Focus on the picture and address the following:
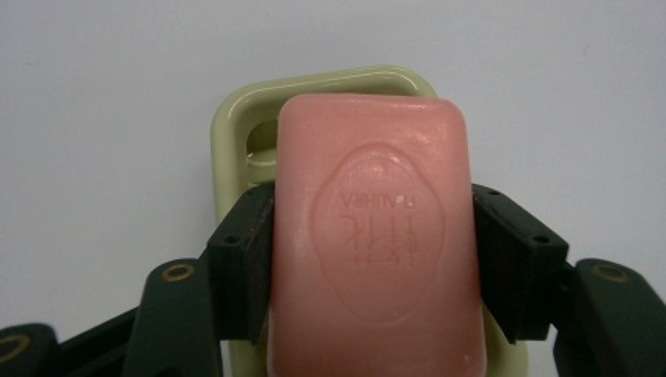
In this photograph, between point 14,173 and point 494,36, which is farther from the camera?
point 494,36

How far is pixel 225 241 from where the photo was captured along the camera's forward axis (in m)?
0.070

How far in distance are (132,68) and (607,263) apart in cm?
19.7

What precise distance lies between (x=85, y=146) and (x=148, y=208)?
0.044 m

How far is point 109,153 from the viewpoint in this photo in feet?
0.495

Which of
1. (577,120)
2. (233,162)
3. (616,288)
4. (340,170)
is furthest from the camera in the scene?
(577,120)

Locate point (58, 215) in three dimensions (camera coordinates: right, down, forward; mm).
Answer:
(-114, 11, 140)

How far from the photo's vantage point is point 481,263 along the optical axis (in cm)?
8.5

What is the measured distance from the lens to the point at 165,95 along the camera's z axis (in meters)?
0.162

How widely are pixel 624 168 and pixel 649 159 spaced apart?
0.046 feet

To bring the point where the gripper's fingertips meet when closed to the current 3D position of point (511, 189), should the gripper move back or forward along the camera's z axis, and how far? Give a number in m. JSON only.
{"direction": "forward", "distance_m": 0.037}

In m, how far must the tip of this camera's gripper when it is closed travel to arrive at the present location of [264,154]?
0.049

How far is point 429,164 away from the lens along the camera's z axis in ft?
0.275

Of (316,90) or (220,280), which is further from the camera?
(316,90)

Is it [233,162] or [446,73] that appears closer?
[233,162]

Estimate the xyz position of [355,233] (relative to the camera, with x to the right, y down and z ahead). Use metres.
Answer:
(0.005, 0.010, 0.079)

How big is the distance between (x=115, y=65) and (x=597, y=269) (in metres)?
0.203

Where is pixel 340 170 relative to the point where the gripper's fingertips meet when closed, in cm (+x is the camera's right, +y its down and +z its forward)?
(-0.8, -1.2, -3.1)

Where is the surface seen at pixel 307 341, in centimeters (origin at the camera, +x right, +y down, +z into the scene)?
(-0.6, 3.3, 7.4)

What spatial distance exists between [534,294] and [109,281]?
0.473 ft

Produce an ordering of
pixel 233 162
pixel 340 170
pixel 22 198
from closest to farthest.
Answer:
pixel 340 170 < pixel 233 162 < pixel 22 198

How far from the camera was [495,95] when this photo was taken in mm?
167

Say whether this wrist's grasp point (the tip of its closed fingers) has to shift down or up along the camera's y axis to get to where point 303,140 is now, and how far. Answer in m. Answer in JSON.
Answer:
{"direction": "up", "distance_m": 0.019}

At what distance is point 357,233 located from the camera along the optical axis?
0.079 meters

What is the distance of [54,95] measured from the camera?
160 mm

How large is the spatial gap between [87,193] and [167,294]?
4.48 inches

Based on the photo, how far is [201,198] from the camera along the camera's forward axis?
145mm
